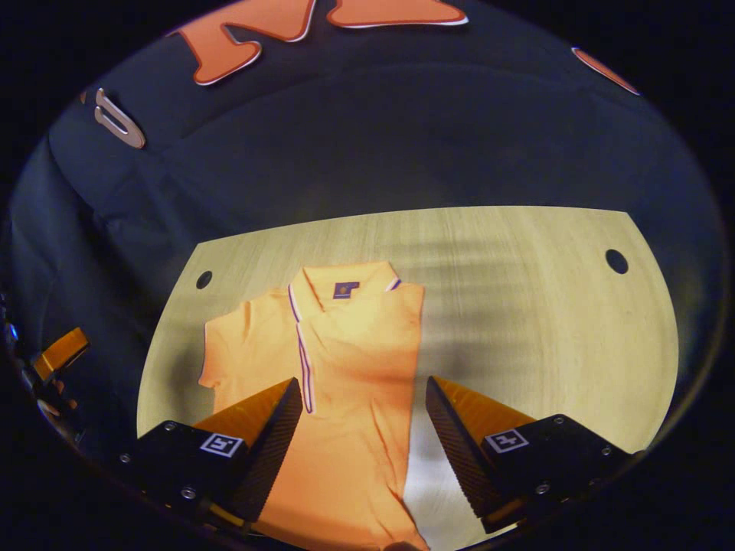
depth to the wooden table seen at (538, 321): 10.3 inches
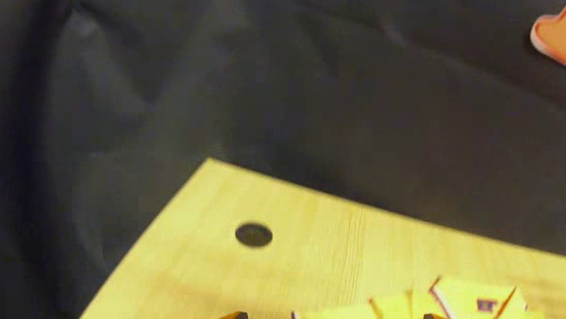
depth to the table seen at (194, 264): 16.3 inches
